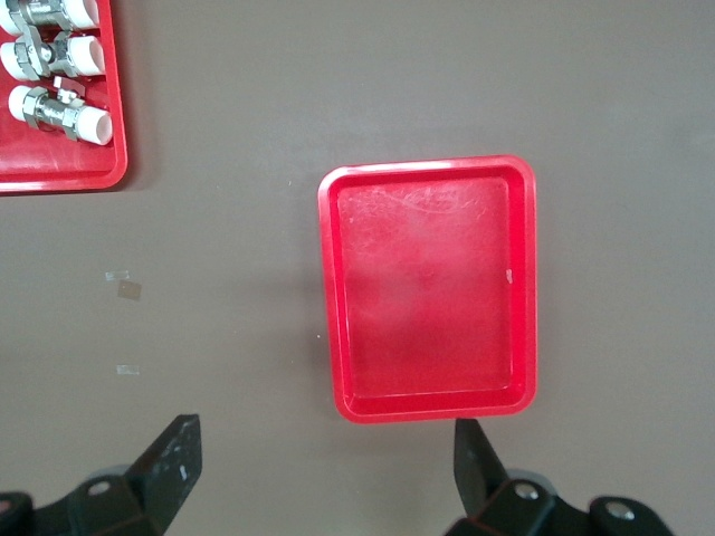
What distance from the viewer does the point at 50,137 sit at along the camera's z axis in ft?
1.77

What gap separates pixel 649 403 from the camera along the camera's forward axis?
591 millimetres

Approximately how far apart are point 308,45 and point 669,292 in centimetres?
56.4

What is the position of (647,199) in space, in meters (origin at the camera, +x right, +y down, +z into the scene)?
(0.368, -0.090, 0.550)

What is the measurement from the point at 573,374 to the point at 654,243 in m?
0.20

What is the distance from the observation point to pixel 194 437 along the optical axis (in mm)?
144

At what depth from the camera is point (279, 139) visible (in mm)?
542

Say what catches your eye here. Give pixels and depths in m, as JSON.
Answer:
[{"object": "red tray", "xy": [429, 285], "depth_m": 0.568}]

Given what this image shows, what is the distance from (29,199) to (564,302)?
714mm

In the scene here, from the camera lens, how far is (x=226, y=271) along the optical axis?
0.57m

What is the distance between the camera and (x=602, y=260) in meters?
0.56

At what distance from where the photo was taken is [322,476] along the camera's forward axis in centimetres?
61.2

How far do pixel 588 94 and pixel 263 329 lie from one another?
51.2 cm

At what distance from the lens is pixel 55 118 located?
0.50m

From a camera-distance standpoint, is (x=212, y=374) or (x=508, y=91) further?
(x=212, y=374)

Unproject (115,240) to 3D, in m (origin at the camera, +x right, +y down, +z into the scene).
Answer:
(-0.321, -0.038, 0.564)

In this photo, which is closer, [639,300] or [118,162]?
[118,162]
